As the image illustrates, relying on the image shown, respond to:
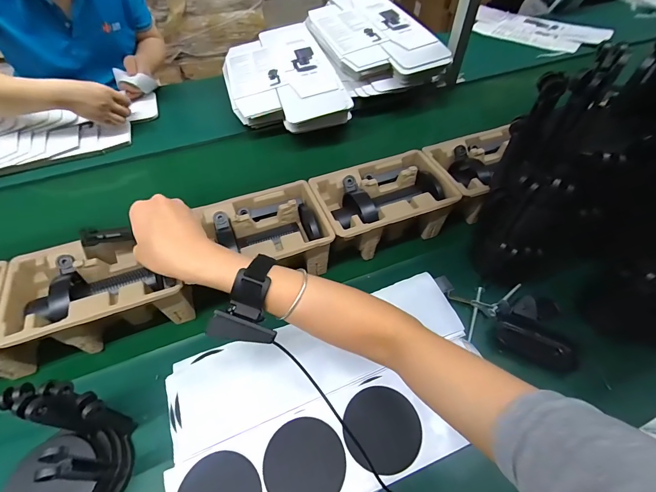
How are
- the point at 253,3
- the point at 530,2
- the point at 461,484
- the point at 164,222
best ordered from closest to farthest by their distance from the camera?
1. the point at 164,222
2. the point at 461,484
3. the point at 530,2
4. the point at 253,3

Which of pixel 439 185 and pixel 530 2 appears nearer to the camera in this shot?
pixel 439 185

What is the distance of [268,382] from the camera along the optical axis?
0.453 m

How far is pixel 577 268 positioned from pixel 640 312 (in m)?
0.090

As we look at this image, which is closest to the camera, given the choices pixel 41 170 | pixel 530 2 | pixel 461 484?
pixel 461 484

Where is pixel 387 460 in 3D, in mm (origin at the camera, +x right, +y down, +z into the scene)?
(69, 252, 394)

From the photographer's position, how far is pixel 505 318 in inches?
20.00

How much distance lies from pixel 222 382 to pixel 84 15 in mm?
1013

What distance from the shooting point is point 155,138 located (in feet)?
2.717

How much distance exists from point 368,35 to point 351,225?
2.204 feet

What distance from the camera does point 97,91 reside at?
2.455 feet

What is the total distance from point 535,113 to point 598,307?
1.043ft

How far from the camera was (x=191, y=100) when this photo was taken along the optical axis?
94.3cm

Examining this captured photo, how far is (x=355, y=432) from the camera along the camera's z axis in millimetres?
407

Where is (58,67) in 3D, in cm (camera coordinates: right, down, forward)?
(-71.2, -47.1, 88.4)

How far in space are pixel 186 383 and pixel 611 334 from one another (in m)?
0.624

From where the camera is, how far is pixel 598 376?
531 mm

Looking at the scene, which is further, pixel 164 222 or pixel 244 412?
pixel 244 412

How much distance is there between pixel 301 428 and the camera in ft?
1.339

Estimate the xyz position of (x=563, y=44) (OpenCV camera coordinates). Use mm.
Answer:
(782, -669, 1113)

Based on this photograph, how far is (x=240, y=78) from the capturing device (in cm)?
88.4

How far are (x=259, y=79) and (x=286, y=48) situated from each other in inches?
5.34

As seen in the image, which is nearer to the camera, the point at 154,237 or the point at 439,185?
the point at 154,237
